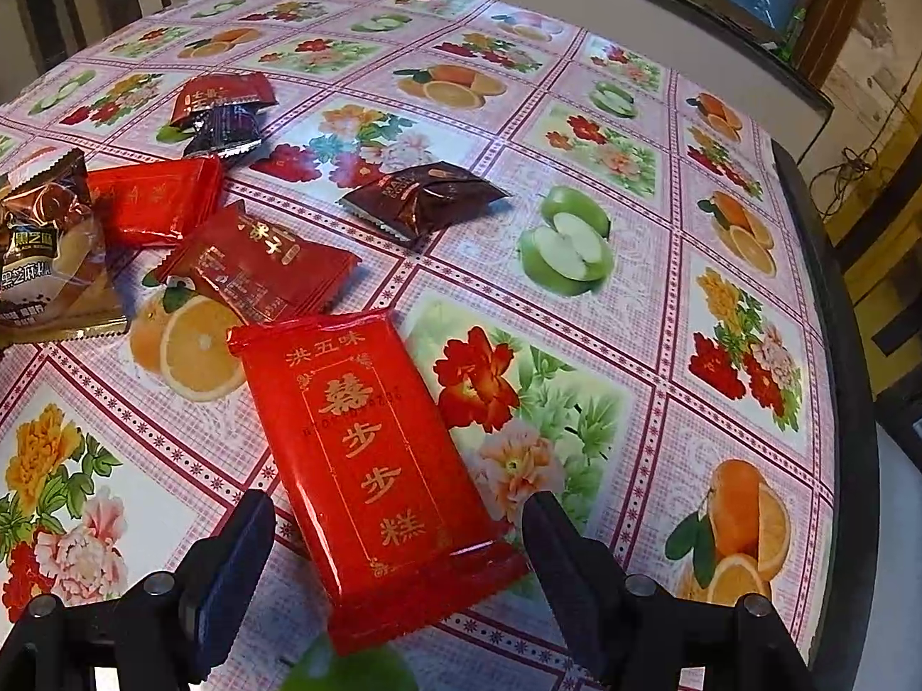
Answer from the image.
[request] How far off is the long red packet from whoever took this picture in millimeters?
[reply] roughly 130 millimetres
[request] Can you tell whether the long red packet is broader than 30 millimetres? Write 1 for yes and 0 for no.
[reply] 1
